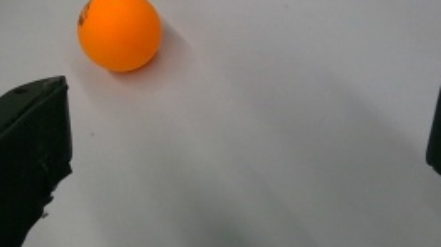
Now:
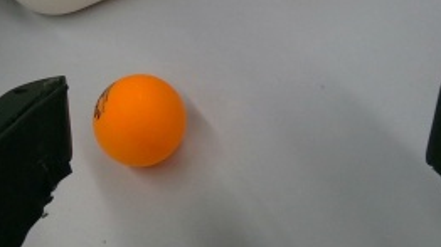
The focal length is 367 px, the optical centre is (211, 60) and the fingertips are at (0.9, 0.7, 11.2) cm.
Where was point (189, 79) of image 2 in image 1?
[166, 8]
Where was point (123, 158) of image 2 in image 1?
[105, 63]
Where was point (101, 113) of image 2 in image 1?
[84, 20]
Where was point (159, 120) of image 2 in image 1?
[136, 29]
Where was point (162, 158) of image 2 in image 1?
[140, 64]
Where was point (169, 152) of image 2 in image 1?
[146, 58]
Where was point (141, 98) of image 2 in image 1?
[120, 10]
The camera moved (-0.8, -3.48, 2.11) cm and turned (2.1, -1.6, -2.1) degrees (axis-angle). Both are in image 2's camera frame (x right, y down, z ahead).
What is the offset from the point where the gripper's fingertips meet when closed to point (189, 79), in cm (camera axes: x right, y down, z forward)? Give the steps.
Same point in image 1: (166, 8)
Lens distortion: small
With the camera's turn undone = (166, 8) rotated by (-2.1, 1.6, 2.1) degrees = (178, 20)
Shift in y = 20 - 79 = -59 px
Pixels from centre = 20 - 60 = -40 px
Depth = (focal length * move down - pixels from centre * move ahead) / shift = (367 * (-3.48) - (-40) * 2.11) / (-59) = (-1277.16 - (-84.4)) / (-59) = -1192.76 / (-59) = 20.2 cm
Right of the camera = (x - centre x) * depth / focal length = (189 - 211) * 20.2 / 367 = -1.2 cm
Down from the camera = (y - centre y) * depth / focal length = (79 - 60) * 20.2 / 367 = 1.0 cm
From the fingertips = (right, down, depth) - fingertips = (-1.2, 1.0, 20.2) - (0.9, 0.7, 11.2) = (-2.1, 0.3, 9.0) cm
If I closed now, would that point be between the fingertips? no
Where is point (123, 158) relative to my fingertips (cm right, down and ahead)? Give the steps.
Same point in image 1: (105, 63)
Lens distortion: small
With the camera's turn undone = (105, 63) rotated by (-2.1, 1.6, 2.1) degrees = (116, 73)
Shift in y = 73 - 158 = -85 px
Pixels from centre = 73 - 60 = 13 px
Depth = (focal length * move down - pixels from centre * move ahead) / shift = (367 * (-3.48) - 13 * 2.11) / (-85) = (-1277.16 - 27.43) / (-85) = -1304.59 / (-85) = 15.3 cm
Right of the camera = (x - centre x) * depth / focal length = (123 - 211) * 15.3 / 367 = -3.7 cm
Down from the camera = (y - centre y) * depth / focal length = (158 - 60) * 15.3 / 367 = 4.1 cm
From the fingertips = (right, down, depth) - fingertips = (-3.7, 4.1, 15.3) - (0.9, 0.7, 11.2) = (-4.6, 3.4, 4.1) cm
If I closed now, would that point be between the fingertips? no
